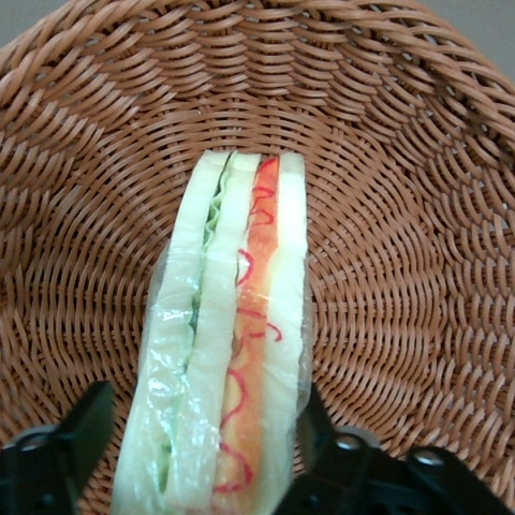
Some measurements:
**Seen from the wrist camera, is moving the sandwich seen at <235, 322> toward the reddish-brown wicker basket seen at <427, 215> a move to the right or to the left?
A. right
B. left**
A. right

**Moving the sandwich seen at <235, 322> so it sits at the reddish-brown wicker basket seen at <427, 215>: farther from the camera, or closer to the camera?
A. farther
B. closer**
A. farther

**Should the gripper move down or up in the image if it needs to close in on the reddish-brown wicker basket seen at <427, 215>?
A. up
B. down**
A. up

